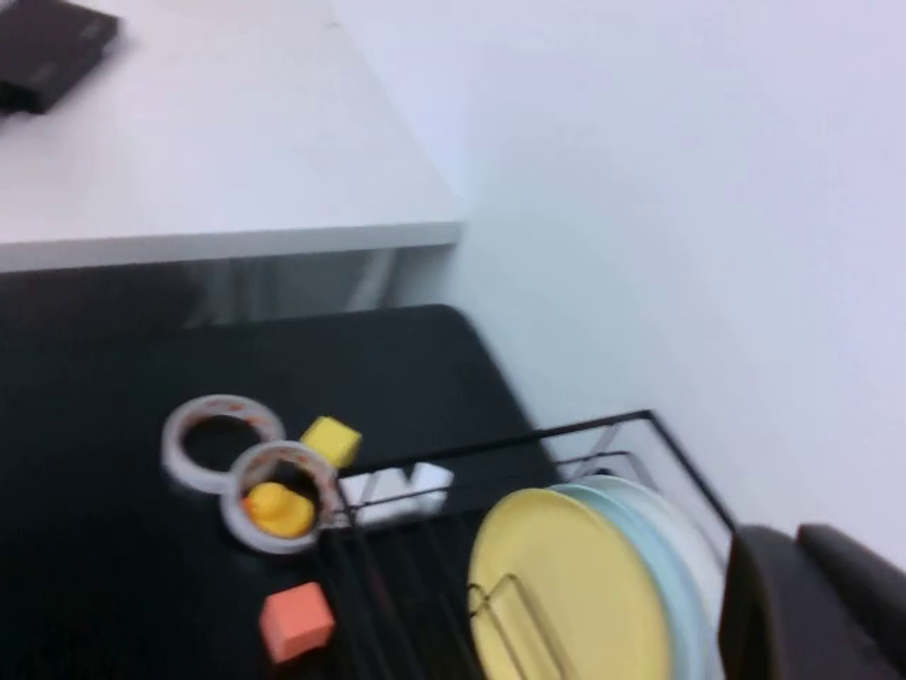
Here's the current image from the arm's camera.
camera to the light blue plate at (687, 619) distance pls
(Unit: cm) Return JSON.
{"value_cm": 52.9}
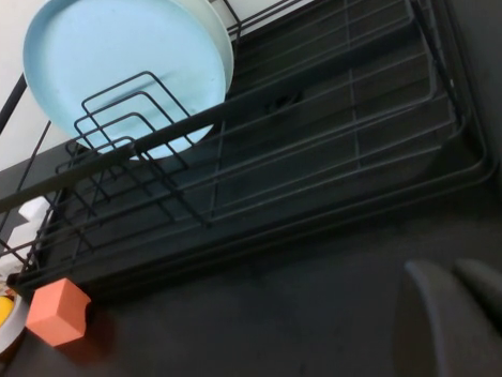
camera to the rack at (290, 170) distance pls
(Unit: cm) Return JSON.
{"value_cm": 52.6}
